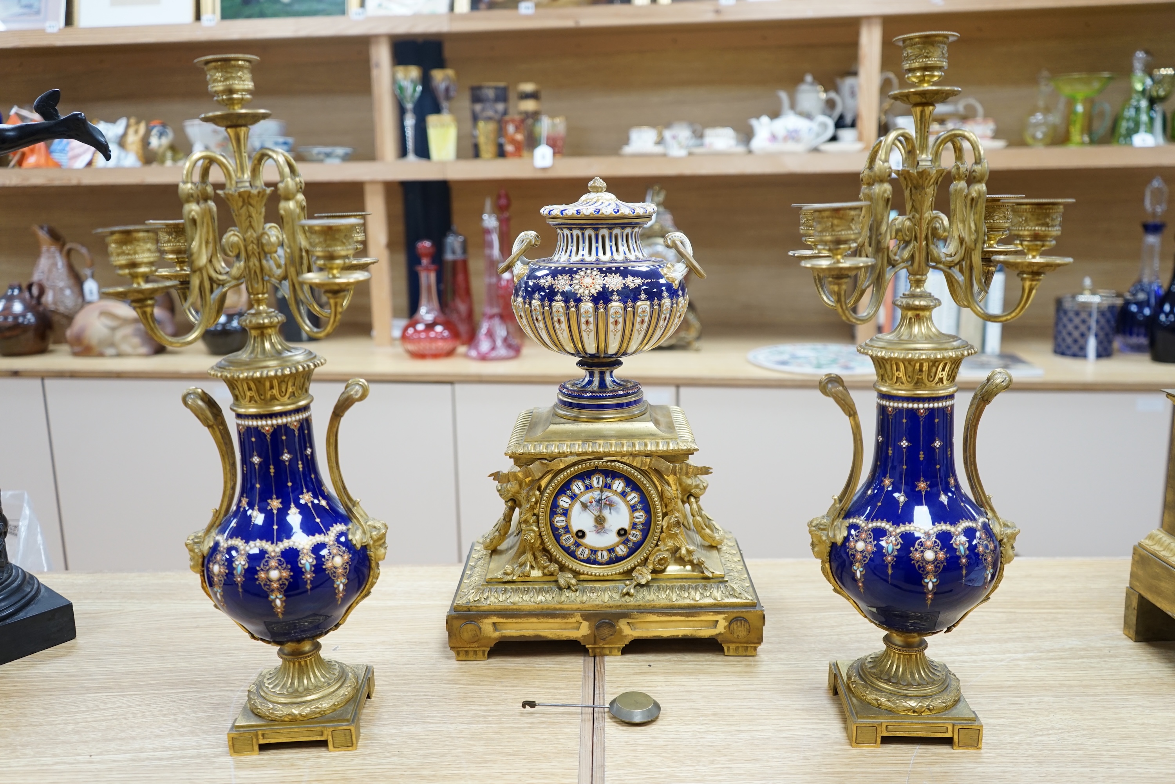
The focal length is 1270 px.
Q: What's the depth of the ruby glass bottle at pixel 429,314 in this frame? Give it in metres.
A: The ruby glass bottle at pixel 429,314 lies at roughly 1.91 m from the camera.
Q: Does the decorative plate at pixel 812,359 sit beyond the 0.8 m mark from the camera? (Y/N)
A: Y
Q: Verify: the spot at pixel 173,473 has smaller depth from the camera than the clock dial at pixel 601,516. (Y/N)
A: N
